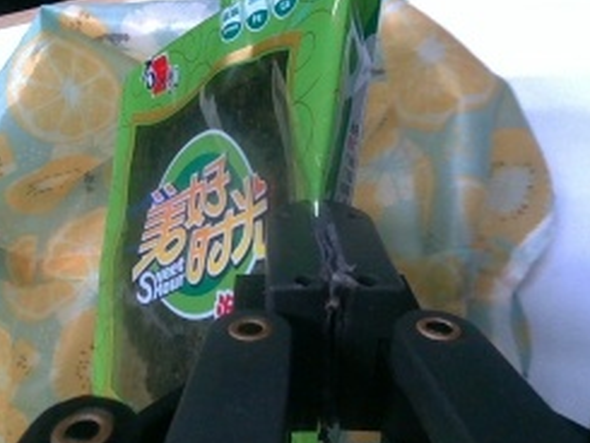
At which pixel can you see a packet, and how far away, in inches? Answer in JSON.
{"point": [234, 176], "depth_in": 5.2}

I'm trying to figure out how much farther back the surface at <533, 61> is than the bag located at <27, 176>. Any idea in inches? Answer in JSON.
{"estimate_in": 1.8}

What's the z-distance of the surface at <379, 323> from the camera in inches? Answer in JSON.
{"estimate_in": 3.1}

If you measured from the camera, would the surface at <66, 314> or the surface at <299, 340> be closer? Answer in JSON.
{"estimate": "surface at <299, 340>"}

